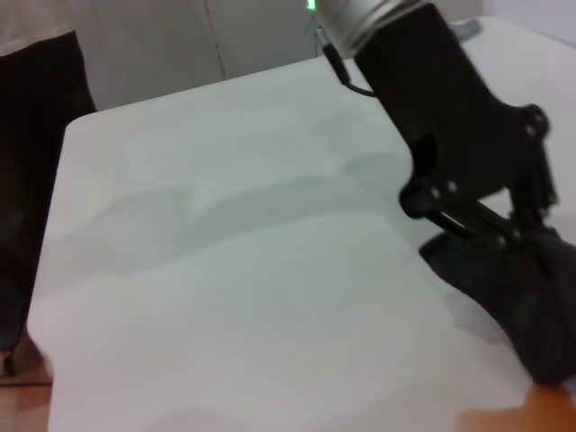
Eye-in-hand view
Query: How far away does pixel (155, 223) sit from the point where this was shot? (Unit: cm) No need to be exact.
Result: 47 centimetres.
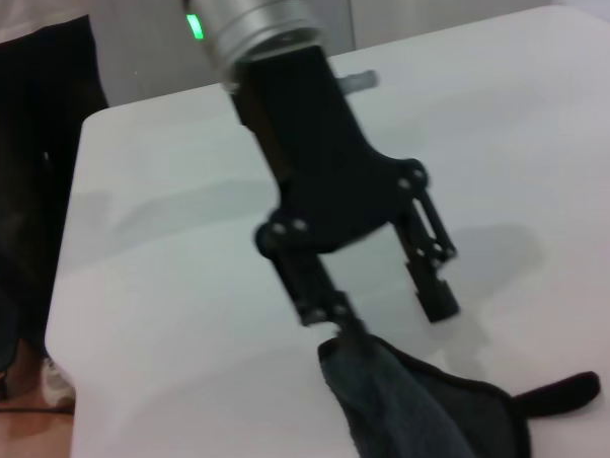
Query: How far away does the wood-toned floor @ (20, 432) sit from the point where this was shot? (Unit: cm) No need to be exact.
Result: 134 centimetres.
